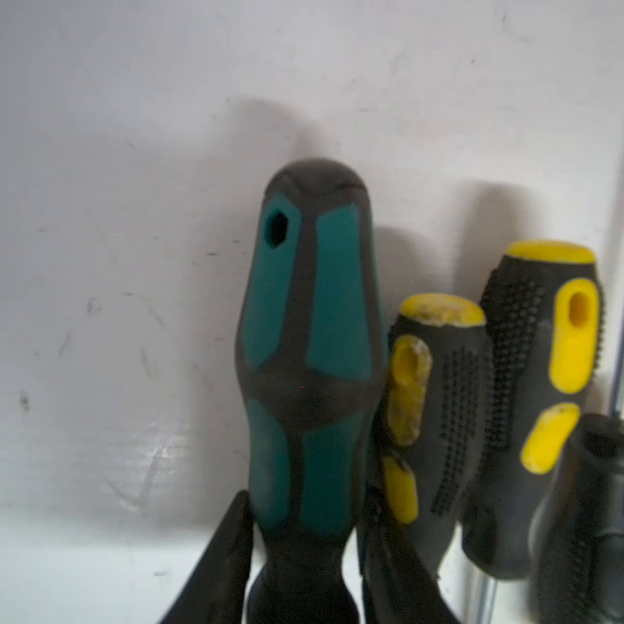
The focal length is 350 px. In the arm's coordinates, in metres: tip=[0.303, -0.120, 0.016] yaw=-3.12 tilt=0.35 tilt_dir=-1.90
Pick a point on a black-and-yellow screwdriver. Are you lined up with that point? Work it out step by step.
Black-and-yellow screwdriver: at (542, 300)
Where the gripper would land: (305, 503)
Gap right in the image ~ 0.048 m
Gap up in the image ~ 0.054 m
Image right, in the arm's axes = (cos(yaw), sin(yaw)) = (cos(-3.12), sin(-3.12)) = (-1.000, -0.022)
Image up, in the arm's axes = (-sin(yaw), cos(yaw)) = (0.022, -1.000)
Move = gap right * image right + gap up * image up = 0.048 * (-1.000, -0.022) + 0.054 * (0.022, -1.000) = (-0.047, -0.055) m
Target = tip + move = (0.303, -0.120) + (-0.047, -0.055) = (0.256, -0.175) m
Distance to move = sqrt((-0.047)**2 + (-0.055)**2) = 0.072 m
Lined up (within 0.02 m)? 0.072 >= 0.02, so no
